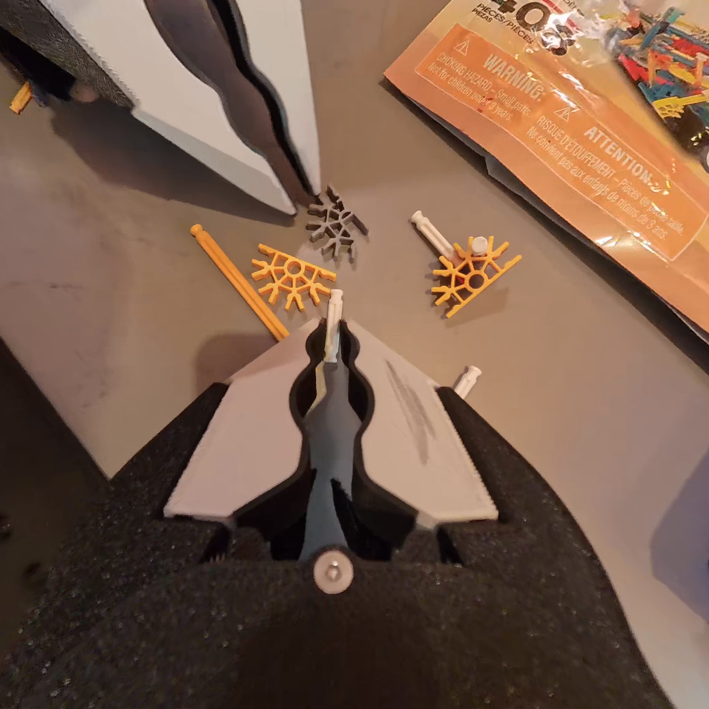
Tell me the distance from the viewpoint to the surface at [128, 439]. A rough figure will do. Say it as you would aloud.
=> fourteen centimetres
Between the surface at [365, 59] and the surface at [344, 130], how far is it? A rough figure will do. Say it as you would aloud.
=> four centimetres
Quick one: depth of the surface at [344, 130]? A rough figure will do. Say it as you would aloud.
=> seventeen centimetres
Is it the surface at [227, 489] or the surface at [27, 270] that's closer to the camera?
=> the surface at [227, 489]
